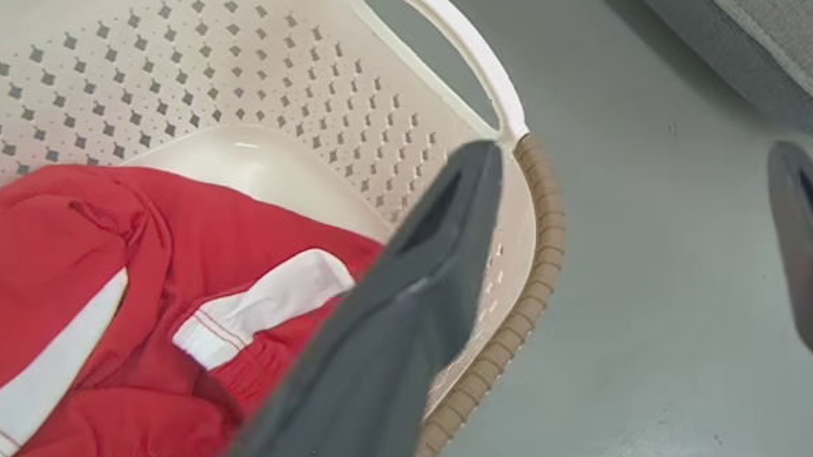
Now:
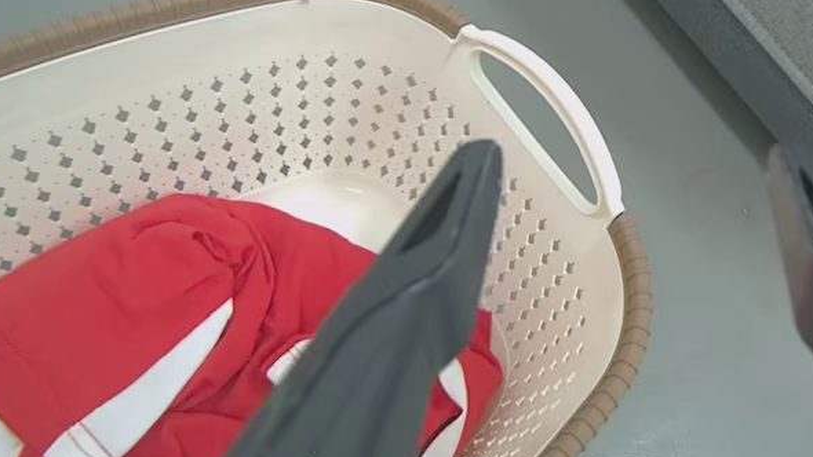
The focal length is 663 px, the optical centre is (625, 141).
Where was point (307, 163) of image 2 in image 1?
[195, 120]
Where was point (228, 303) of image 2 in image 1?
[121, 273]
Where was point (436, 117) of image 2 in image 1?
[324, 57]
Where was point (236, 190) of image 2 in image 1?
[118, 156]
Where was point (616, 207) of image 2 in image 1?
[520, 129]
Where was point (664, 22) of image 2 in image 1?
out of view
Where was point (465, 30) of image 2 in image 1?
out of view
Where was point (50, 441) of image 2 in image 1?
out of view
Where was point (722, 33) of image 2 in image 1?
out of view
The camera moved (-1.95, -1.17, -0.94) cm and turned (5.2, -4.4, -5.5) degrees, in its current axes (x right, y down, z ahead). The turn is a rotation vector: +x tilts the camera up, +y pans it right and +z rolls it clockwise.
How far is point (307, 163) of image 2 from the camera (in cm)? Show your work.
Match in image 1: (195, 120)
Lens distortion: too large to triangulate
Estimated depth ≈ 36.6 cm
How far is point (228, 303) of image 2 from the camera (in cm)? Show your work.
Match in image 1: (121, 273)
Lens distortion: too large to triangulate
Estimated depth ≈ 30.4 cm
